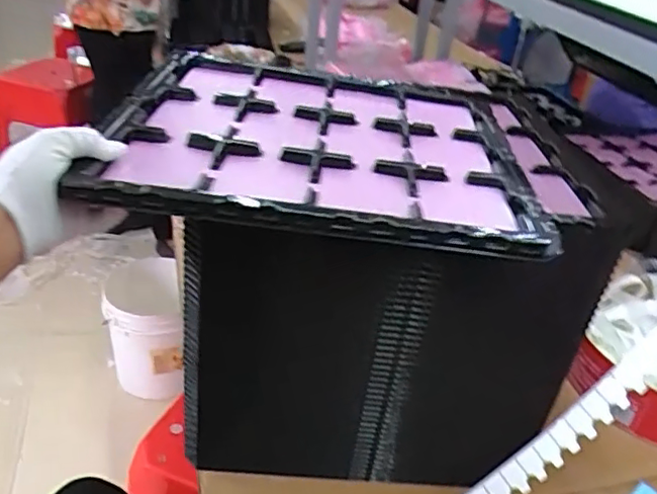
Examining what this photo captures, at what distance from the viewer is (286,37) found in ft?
4.971

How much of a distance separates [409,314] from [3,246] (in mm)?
321

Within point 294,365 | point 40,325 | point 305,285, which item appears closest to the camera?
point 305,285

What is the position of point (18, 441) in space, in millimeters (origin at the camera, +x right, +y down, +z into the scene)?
(-736, 463, 1449)

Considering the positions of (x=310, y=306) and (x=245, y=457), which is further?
(x=245, y=457)

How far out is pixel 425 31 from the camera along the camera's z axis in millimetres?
1757

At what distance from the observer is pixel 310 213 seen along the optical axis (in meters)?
0.431

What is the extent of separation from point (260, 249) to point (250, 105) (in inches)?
7.44

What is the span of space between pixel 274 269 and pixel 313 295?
0.045 m

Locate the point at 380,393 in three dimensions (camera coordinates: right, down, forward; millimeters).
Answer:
(52, 145, 604)

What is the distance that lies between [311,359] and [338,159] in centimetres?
18.5

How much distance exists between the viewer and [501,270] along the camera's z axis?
502mm

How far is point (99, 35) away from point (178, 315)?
0.646 m

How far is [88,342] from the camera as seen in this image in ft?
5.236

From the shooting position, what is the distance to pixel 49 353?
61.97 inches

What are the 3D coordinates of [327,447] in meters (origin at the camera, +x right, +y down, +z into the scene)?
(-0.001, 0.210, 0.638)

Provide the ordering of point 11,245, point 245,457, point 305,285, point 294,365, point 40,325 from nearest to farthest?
1. point 11,245
2. point 305,285
3. point 294,365
4. point 245,457
5. point 40,325

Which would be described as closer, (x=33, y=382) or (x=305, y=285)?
(x=305, y=285)

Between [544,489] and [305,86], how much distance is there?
509mm

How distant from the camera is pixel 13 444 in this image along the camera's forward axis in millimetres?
1442

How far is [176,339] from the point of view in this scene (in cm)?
143.7

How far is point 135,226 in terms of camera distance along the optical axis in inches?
71.93
